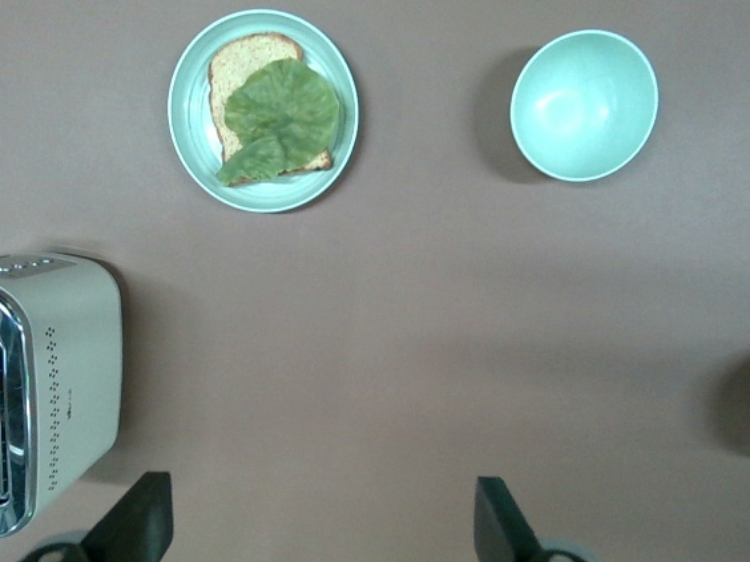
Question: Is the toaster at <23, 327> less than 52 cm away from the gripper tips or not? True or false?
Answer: true

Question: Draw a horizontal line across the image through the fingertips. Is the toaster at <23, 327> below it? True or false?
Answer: false

